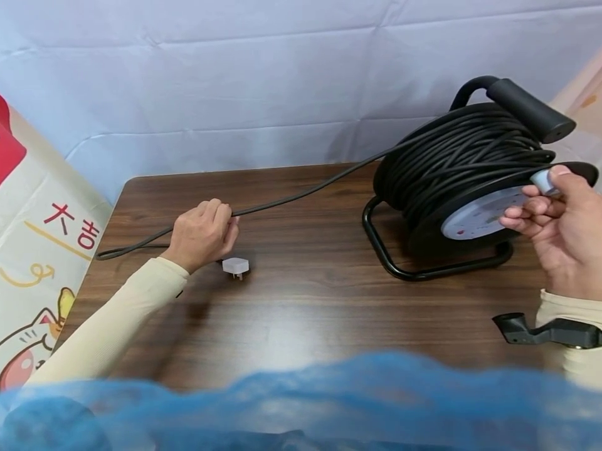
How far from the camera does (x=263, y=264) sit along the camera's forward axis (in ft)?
2.00

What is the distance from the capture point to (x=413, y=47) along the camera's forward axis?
48.7 centimetres

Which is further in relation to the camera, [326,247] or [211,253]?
[326,247]

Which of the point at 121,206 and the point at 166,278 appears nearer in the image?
the point at 166,278

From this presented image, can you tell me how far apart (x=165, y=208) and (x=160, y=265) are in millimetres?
349

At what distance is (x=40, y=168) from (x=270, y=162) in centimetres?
49.5

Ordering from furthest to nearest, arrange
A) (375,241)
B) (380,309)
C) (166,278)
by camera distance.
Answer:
1. (375,241)
2. (380,309)
3. (166,278)

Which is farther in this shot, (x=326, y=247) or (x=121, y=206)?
(x=121, y=206)

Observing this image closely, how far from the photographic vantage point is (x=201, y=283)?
0.58 m

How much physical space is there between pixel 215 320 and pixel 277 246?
0.21 metres

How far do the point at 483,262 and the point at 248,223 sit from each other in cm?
45.7

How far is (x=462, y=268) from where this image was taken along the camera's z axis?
0.59m

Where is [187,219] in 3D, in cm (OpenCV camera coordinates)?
(-17.1, -1.0, 43.3)

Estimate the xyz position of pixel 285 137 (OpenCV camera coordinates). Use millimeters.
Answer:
(-37, -221, 677)

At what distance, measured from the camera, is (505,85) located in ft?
1.27

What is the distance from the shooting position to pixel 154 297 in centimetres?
39.2

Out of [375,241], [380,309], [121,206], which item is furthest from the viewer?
[121,206]

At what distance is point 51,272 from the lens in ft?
1.75

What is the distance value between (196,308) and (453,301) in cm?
45.8

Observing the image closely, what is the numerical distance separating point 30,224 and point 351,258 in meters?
0.62

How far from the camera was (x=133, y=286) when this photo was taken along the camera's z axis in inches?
15.46

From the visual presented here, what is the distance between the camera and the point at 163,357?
49.3cm

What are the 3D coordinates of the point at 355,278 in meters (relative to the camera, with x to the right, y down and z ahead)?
(0.101, 0.111, 0.588)
